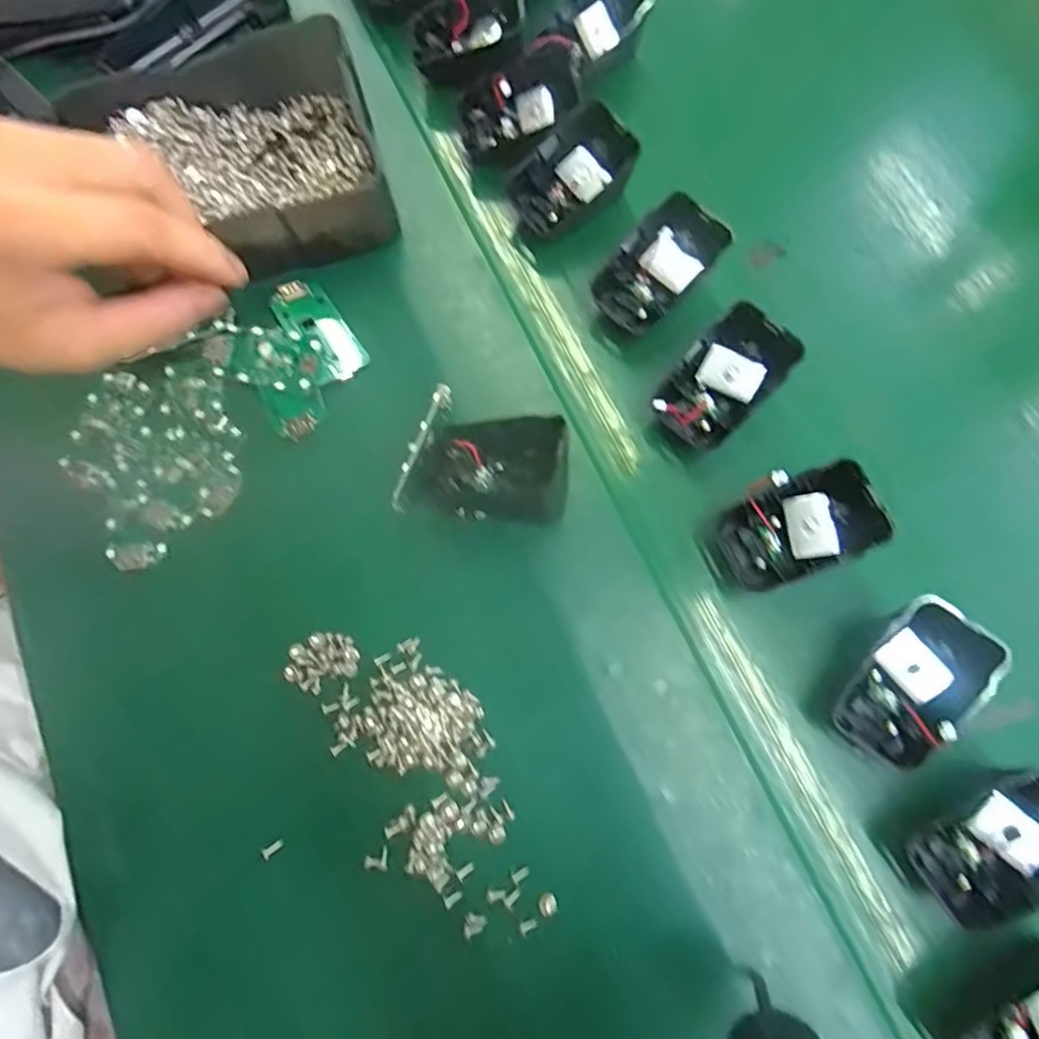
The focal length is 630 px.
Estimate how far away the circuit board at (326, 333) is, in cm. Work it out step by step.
Opposite edges: (285, 282), (350, 380)
True size ≈ 6.3 cm
Size in the image = √((350 − 285)² + (380 − 282)²) = 118 px
Depth = focal length × true size ÷ size in the image = 630 × 6.3 ÷ 118 = 33.6 cm
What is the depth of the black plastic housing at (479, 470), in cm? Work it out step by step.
Opposite edges: (410, 478), (567, 478)
True size ≈ 7.7 cm
Size in the image = 567 − 410 = 157 px
Depth = focal length × true size ÷ size in the image = 630 × 7.7 ÷ 157 = 30.9 cm
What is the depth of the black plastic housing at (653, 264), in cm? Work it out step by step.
Opposite edges: (710, 213), (607, 325)
True size ≈ 8.0 cm
Size in the image = √((710 − 607)² + (325 − 213)²) = 152 px
Depth = focal length × true size ÷ size in the image = 630 × 8.0 ÷ 152 = 33.2 cm
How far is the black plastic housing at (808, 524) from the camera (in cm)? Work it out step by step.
Opposite edges: (703, 558), (874, 492)
True size ≈ 8.7 cm
Size in the image = √((874 − 703)² + (558 − 492)²) = 183 px
Depth = focal length × true size ÷ size in the image = 630 × 8.7 ÷ 183 = 30.0 cm
